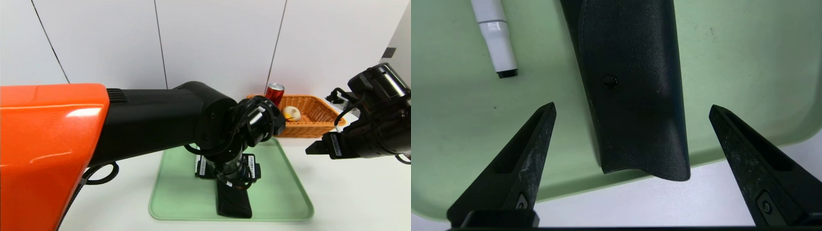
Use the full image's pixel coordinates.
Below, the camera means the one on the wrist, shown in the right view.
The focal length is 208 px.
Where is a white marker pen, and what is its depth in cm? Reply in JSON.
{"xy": [496, 41], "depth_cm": 13.7}
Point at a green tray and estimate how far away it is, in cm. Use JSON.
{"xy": [748, 64], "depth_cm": 18.0}
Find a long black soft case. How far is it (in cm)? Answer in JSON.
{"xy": [632, 89], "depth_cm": 13.7}
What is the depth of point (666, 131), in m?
0.146
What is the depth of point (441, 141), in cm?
16.4
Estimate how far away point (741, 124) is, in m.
0.099
